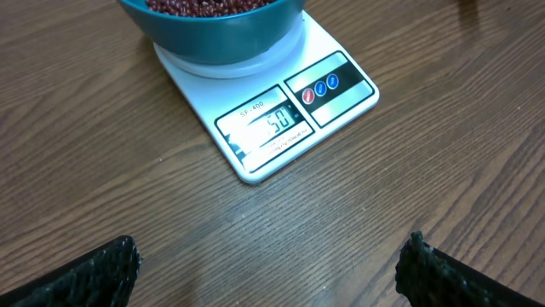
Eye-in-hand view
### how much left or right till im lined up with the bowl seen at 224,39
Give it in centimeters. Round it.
3 cm left

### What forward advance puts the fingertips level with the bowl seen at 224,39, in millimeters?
roughly 130 mm

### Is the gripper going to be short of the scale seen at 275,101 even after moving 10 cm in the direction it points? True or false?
true

